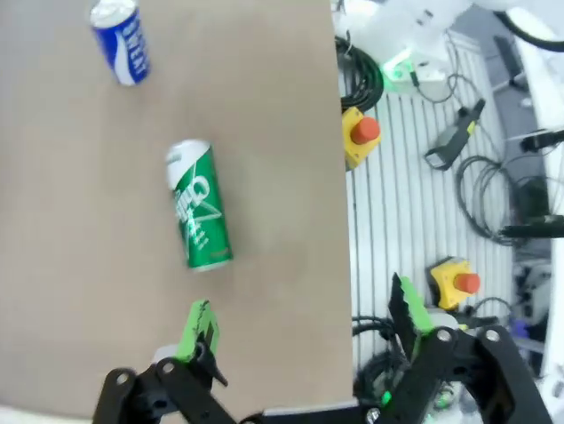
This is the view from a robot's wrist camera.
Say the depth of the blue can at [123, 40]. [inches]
10

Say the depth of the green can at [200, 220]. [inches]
13

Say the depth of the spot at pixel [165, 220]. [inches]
14

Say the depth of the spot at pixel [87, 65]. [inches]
14

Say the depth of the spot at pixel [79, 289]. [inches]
13

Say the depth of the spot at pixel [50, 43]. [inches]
13

